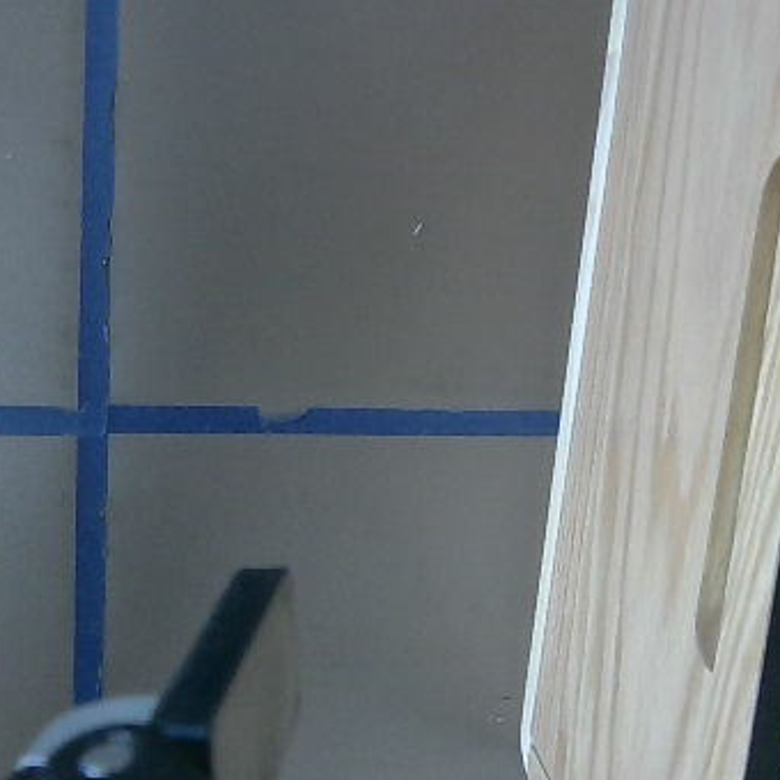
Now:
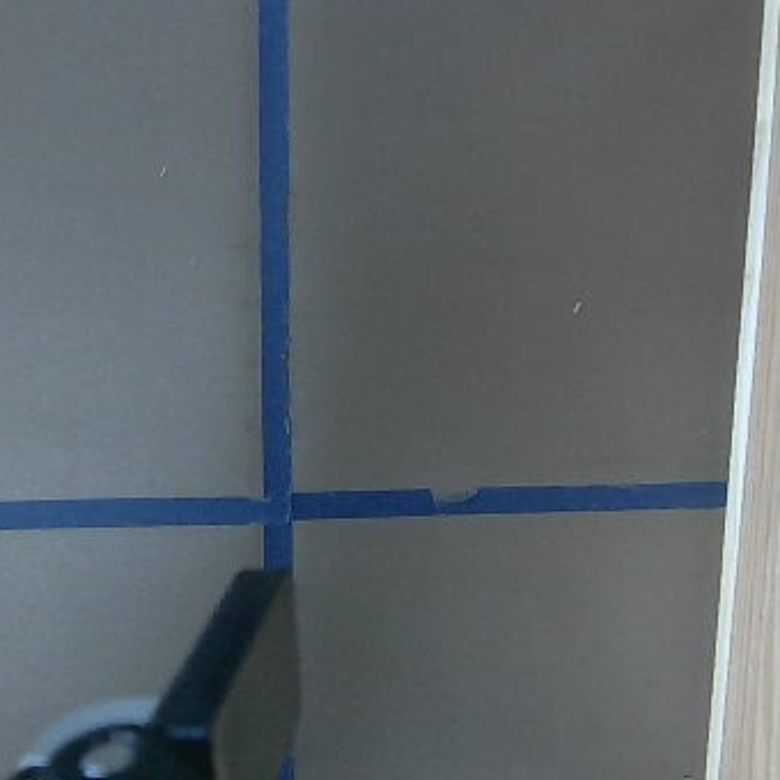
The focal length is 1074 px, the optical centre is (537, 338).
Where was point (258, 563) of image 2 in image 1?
[70, 476]
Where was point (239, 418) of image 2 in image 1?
[54, 324]
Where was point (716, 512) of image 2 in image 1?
[548, 440]
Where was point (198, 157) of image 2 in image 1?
[16, 43]
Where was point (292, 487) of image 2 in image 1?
[109, 399]
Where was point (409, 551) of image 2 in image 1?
[233, 469]
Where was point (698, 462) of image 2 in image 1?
[533, 390]
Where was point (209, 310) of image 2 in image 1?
[24, 209]
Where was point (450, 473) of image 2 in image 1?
[279, 391]
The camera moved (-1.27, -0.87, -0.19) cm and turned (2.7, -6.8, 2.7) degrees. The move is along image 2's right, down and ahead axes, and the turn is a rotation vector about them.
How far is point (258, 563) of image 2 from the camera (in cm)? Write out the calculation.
Match in image 1: (70, 476)
Lens distortion: small
With the camera's turn undone = (70, 476) rotated by (-2.7, 6.8, -2.7) degrees = (220, 539)
Parallax in x = 220 - 258 = -38 px
Pixels from centre = 220 - 537 = -317 px
Depth = (focal length · move right - pixels from centre · move ahead) / parallax = (1074 · (-1.27) - (-317) · (-0.19)) / (-38) = (-1363.98 - 60.23) / (-38) = -1424.21 / (-38) = 37.5 cm
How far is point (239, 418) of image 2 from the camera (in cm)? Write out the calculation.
Match in image 1: (54, 324)
Lens distortion: small
With the camera's turn undone = (54, 324) rotated by (-2.7, 6.8, -2.7) degrees = (201, 393)
Parallax in x = 201 - 239 = -38 px
Pixels from centre = 201 - 537 = -336 px
Depth = (focal length · move right - pixels from centre · move ahead) / parallax = (1074 · (-1.27) - (-336) · (-0.19)) / (-38) = (-1363.98 - 63.84) / (-38) = -1427.82 / (-38) = 37.6 cm
